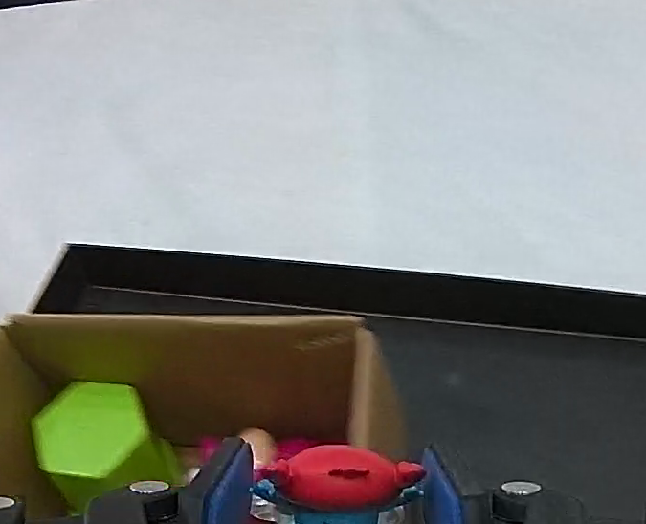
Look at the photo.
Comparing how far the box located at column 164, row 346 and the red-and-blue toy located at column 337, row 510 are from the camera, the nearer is the red-and-blue toy.
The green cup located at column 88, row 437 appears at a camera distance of 263 mm.
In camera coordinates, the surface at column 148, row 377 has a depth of 274 mm.
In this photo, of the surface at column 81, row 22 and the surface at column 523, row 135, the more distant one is the surface at column 81, row 22.
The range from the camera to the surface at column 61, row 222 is 451 mm.
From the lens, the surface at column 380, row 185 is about 440 mm away.
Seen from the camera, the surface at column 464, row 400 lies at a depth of 326 mm.
